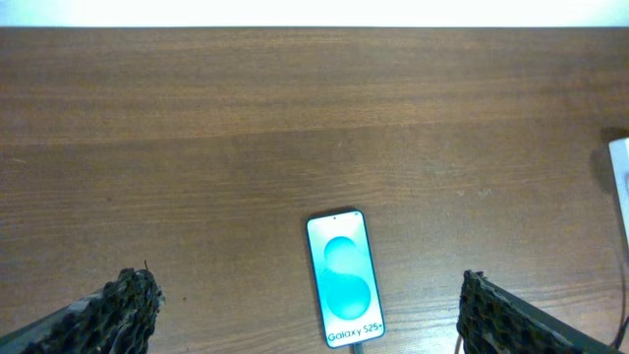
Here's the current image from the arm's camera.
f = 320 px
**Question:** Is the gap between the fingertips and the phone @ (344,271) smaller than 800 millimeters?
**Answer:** yes

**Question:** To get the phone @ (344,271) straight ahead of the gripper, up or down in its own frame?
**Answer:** down

